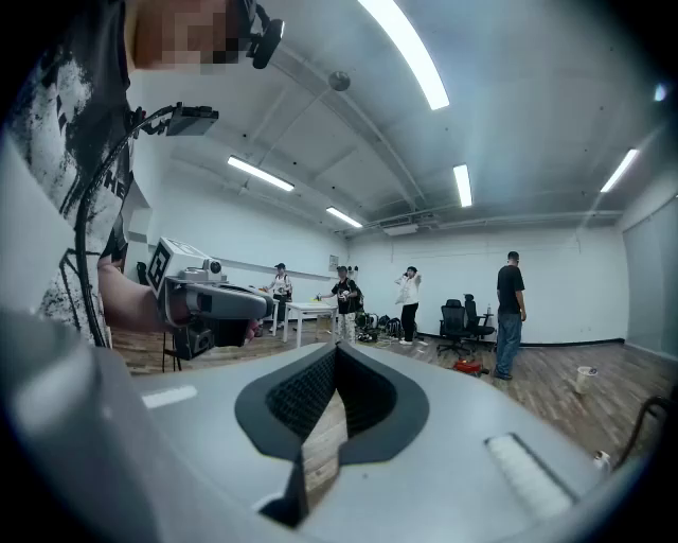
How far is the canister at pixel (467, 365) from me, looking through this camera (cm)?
Roughly 122.2 cm from the viewpoint.
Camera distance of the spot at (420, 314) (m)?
3.991 m from the camera.
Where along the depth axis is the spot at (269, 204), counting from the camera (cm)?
I'd say 386.8 cm.
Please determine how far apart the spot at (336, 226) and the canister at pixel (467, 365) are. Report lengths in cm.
Around 476.1 cm.
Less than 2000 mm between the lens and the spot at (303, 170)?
no
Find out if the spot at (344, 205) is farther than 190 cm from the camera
yes
